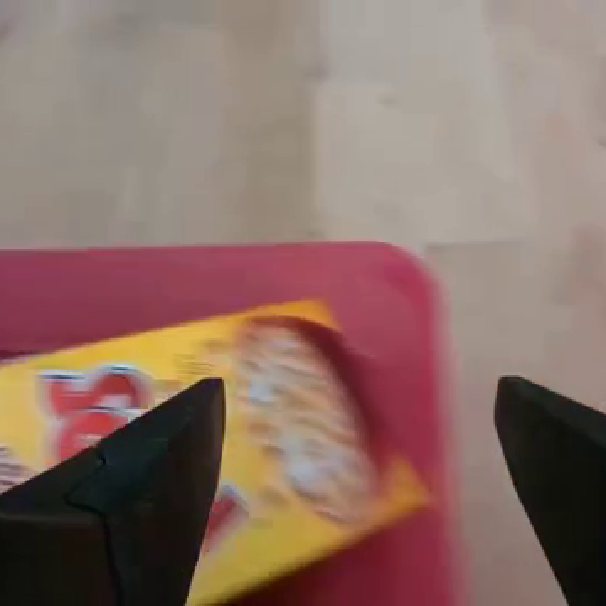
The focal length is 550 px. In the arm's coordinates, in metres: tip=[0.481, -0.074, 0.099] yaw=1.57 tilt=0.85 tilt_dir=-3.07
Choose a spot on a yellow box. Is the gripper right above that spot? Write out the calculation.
Yellow box: at (315, 482)
Spot straight below the gripper: (358, 450)
Gap right in the image ≈ -0.011 m
Gap up in the image ≈ -0.009 m
Image right, in the arm's axes = (cos(yaw), sin(yaw)) = (cos(1.57), sin(1.57)) = (0.001, 1.000)
Image up, in the arm's axes = (-sin(yaw), cos(yaw)) = (-1.000, 0.001)
Move = gap right × image right + gap up × image up = -0.011 × (0.001, 1.000) + (-0.009) × (-1.000, 0.001) = (0.009, -0.011) m
New position = tip + move = (0.481, -0.074) + (0.009, -0.011) = (0.490, -0.085) m
Distance to move = √(0.009² + (-0.011)²) = 0.014 m
Lined up (within 0.02 m)? 0.014 < 0.02, so yes
